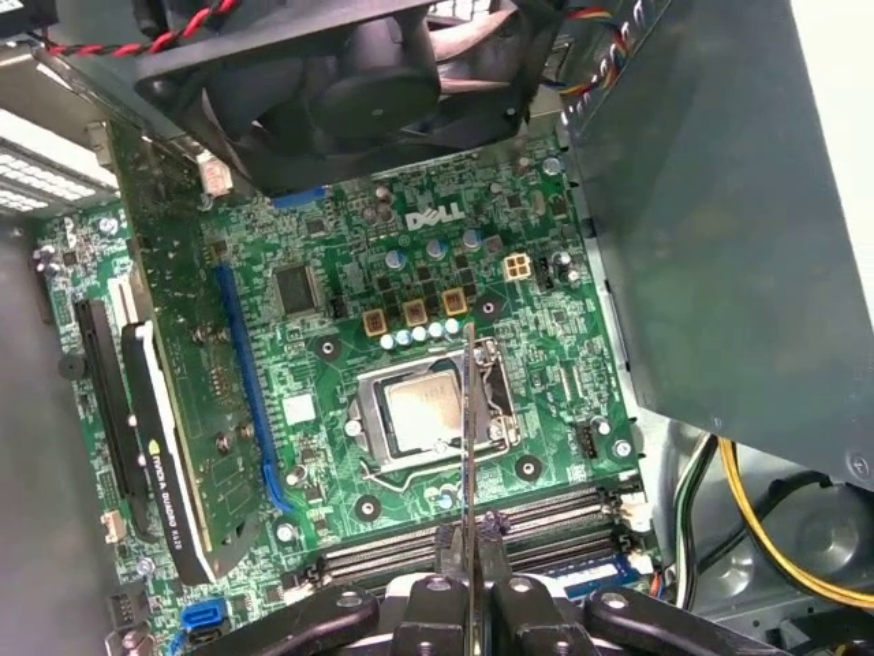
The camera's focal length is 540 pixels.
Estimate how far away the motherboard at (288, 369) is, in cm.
24.7
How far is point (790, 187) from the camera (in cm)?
11.8
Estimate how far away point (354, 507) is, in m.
0.25
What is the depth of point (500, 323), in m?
0.25
